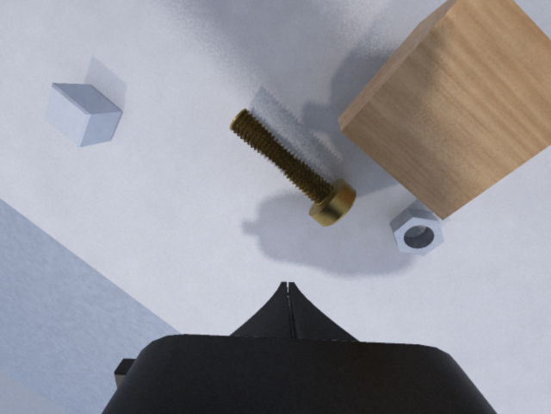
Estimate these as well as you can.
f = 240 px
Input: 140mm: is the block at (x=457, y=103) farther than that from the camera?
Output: no
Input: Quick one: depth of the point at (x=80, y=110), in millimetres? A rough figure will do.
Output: Around 145mm.
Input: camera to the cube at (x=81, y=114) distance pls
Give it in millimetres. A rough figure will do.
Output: Around 146mm.
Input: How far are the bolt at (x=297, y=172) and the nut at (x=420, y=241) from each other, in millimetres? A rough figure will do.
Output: roughly 95mm
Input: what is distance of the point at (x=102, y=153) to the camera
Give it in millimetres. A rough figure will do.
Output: It's 188mm away.
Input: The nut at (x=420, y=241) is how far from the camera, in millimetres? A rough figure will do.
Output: Roughly 157mm from the viewpoint.
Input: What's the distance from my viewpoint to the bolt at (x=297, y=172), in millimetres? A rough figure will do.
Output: I'd estimate 139mm.
